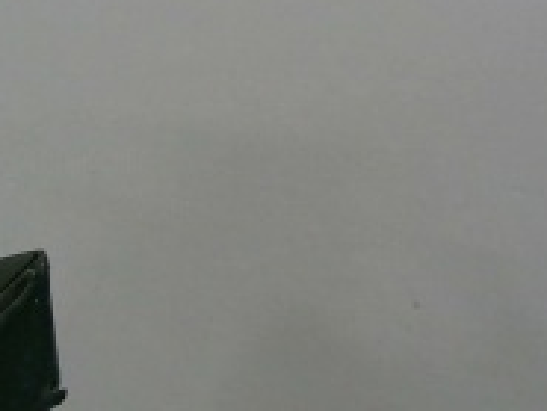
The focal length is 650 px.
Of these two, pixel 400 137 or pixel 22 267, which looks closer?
pixel 22 267

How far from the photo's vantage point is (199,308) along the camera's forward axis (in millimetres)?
156

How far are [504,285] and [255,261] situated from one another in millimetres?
62

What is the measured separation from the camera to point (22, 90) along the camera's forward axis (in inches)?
7.86

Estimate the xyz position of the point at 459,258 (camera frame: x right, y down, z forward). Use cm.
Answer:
(4.8, 1.4, 16.4)

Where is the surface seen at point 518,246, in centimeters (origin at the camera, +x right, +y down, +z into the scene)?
(6.3, 1.1, 16.6)

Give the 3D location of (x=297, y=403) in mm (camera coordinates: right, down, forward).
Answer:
(5, 45, 143)

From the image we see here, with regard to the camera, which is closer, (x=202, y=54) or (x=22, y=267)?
(x=22, y=267)

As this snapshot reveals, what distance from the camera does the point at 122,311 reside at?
15.6cm

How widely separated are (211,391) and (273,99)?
92 mm

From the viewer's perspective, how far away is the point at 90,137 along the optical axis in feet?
0.618

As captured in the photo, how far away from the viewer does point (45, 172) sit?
181 millimetres

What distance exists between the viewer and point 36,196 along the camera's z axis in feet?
0.579

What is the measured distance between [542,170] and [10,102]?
0.157 m

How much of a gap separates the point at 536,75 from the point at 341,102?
0.061 meters

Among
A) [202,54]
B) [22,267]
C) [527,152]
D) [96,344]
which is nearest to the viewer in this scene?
[22,267]

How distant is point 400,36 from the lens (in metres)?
0.210

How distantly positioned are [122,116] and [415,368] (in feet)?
0.362

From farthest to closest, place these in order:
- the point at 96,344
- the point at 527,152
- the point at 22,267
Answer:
1. the point at 527,152
2. the point at 96,344
3. the point at 22,267

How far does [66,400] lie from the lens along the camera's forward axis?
14.3 centimetres

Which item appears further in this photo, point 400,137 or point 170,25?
point 170,25

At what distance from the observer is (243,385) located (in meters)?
0.145

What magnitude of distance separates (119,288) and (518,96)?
0.129 m
